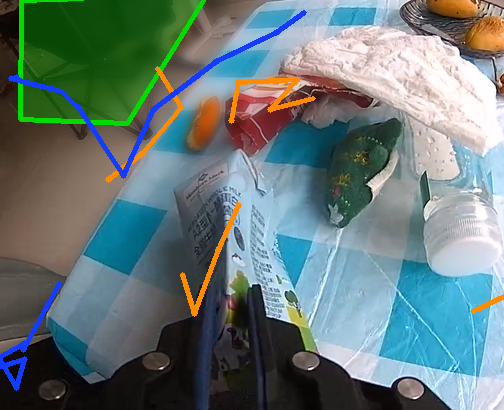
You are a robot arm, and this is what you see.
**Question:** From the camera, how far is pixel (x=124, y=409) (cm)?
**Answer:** 5.5

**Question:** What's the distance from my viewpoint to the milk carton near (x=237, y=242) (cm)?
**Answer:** 12.8

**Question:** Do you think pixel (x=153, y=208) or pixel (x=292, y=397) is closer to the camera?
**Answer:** pixel (x=292, y=397)

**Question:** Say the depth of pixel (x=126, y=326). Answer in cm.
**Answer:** 18.6

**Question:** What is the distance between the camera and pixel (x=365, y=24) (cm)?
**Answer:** 32.4

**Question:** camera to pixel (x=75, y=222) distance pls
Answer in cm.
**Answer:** 95.6

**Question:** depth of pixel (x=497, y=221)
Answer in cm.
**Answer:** 12.0

